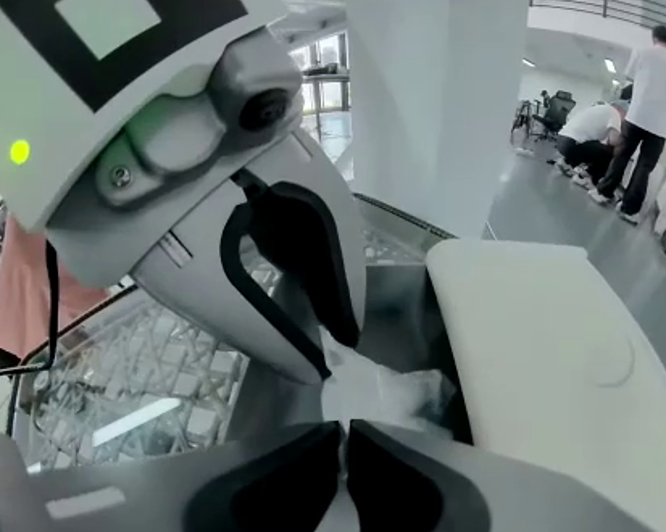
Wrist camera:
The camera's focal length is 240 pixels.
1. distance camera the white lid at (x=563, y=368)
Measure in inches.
That's 3.6 in.
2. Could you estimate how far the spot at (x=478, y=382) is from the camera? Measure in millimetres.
About 96 mm from the camera.
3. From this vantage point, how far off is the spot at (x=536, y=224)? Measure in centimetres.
Approximately 103.1 cm.
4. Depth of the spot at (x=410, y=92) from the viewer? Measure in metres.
The spot at (x=410, y=92) sits about 0.340 m away.
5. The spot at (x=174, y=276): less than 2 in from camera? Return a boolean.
false
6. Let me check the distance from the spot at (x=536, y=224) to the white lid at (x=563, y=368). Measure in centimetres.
About 133.0 cm apart.
